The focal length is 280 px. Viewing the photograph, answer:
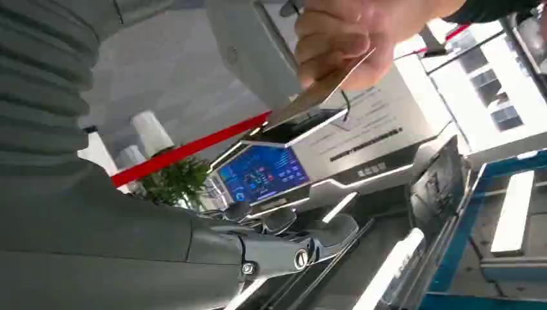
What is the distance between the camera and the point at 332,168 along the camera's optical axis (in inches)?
271.74

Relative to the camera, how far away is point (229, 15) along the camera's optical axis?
1.354 meters

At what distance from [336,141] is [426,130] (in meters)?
1.940

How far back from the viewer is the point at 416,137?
17.585ft

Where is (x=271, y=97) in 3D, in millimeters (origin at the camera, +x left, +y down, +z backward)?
(11, -290, -1357)

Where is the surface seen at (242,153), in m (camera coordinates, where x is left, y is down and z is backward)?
(1.008, -0.112, -9.010)

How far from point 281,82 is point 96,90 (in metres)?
1.535

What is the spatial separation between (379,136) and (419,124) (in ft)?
2.659

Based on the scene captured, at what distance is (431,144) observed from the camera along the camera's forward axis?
5.202m

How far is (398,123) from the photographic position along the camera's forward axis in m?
5.474

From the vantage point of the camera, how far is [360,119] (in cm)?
592.9

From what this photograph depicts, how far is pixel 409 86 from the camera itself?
5125mm

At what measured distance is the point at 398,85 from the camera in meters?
5.254

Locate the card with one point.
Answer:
(316,96)
